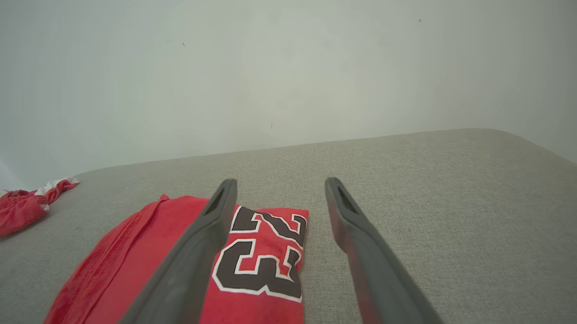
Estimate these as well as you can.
Input: The jersey seen at x=257, y=261 or the point at x=493, y=191, farther from camera?
Output: I'd go with the point at x=493, y=191.
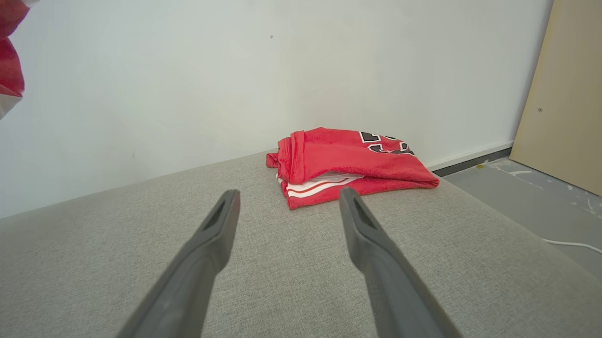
Input: The point at x=164, y=196 or the point at x=242, y=161, farther from camera?
Output: I'd go with the point at x=242, y=161.
